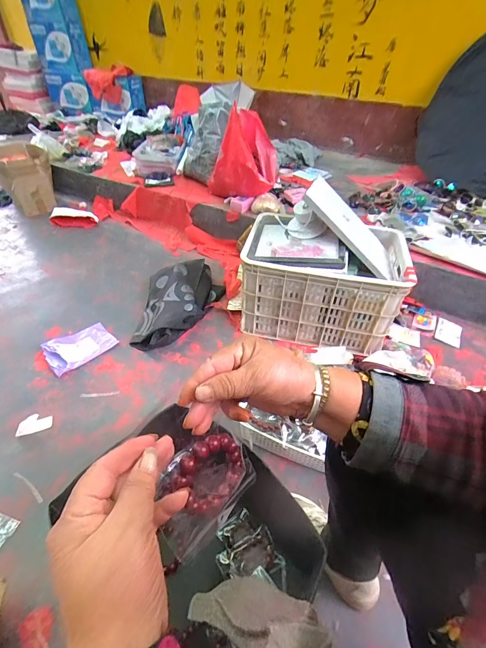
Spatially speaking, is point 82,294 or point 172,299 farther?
point 82,294

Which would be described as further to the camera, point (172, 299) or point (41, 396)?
point (172, 299)

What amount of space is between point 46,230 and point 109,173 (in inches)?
19.49

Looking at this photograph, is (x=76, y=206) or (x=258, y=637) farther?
(x=76, y=206)

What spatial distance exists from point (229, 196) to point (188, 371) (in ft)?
3.210

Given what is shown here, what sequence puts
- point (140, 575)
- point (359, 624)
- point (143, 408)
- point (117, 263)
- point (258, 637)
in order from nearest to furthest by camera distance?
point (140, 575) → point (258, 637) → point (359, 624) → point (143, 408) → point (117, 263)

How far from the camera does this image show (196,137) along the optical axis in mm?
1813

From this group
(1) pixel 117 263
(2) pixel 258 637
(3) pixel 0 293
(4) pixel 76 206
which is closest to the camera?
(2) pixel 258 637

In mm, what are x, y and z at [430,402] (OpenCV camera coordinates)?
(176, 74, 300)

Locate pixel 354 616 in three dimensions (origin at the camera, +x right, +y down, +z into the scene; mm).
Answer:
(207, 541, 592)

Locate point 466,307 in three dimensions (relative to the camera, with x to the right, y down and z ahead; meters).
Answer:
(0.818, -0.061, 1.174)

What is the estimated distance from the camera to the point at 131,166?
6.315ft

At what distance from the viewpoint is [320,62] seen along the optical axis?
2.242 meters

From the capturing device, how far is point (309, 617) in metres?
0.452

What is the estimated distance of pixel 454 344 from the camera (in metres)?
1.163

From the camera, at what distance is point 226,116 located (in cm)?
159.7

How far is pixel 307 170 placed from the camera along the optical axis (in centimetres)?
192.6

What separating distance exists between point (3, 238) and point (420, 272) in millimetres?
1977

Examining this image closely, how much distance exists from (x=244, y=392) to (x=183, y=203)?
154.8 cm

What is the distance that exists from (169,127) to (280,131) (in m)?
0.813

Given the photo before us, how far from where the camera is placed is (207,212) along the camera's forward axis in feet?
5.123

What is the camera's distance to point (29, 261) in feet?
4.941

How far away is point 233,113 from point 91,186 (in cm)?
105.5
